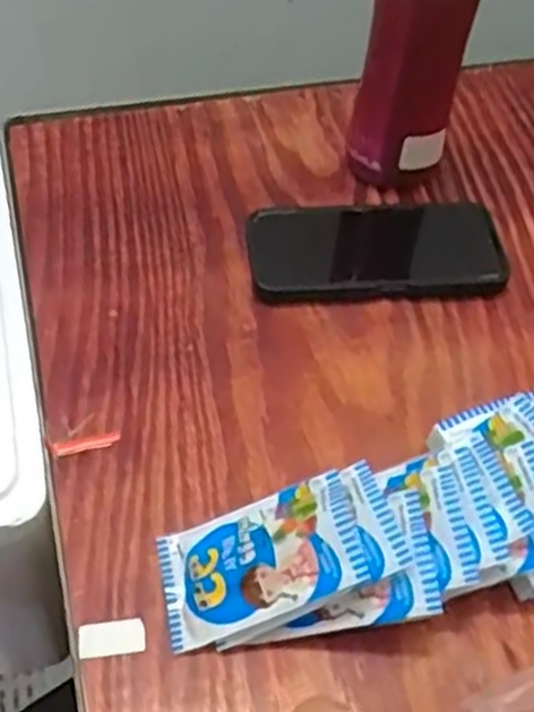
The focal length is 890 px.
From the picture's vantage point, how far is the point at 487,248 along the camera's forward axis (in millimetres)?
608

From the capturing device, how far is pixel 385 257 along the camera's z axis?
2.222 ft

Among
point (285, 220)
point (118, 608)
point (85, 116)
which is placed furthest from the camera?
point (85, 116)

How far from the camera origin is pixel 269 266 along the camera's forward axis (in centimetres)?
65.2

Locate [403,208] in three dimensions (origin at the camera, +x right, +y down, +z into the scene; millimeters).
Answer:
(98, -106, 658)

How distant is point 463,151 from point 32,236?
331mm

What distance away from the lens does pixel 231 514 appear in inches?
18.29

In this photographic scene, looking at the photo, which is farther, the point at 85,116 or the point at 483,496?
the point at 85,116

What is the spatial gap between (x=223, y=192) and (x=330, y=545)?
0.314m

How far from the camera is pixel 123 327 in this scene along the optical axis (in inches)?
22.38

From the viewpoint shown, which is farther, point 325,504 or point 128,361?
point 128,361

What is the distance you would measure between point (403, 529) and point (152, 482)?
14.4 cm

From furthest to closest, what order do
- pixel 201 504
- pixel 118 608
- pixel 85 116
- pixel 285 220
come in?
pixel 85 116
pixel 285 220
pixel 201 504
pixel 118 608

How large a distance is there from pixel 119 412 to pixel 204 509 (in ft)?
0.282

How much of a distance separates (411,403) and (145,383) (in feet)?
0.530

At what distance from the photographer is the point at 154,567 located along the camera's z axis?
1.500 feet

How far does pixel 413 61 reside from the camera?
0.595m

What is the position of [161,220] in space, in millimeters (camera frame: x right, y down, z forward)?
(-76, -96, 634)

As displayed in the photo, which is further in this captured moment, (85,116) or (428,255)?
(85,116)

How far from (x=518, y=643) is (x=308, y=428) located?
16.2cm

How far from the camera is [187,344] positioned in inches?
22.02

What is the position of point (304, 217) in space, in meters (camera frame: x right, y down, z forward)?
(0.026, -0.097, 0.639)

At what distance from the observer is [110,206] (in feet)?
2.102
